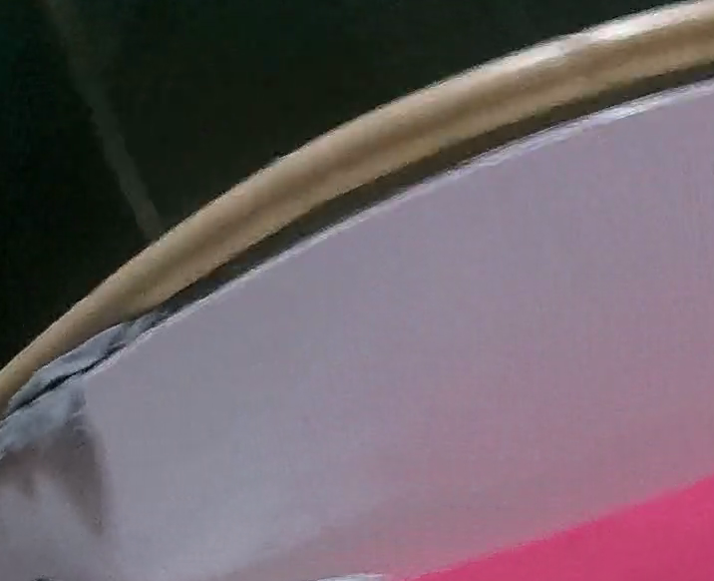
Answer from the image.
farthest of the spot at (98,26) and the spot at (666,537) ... the spot at (98,26)
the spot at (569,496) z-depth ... 38.2 cm
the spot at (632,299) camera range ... 35.1 cm
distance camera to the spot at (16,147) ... 57.1 cm
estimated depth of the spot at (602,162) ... 34.3 cm
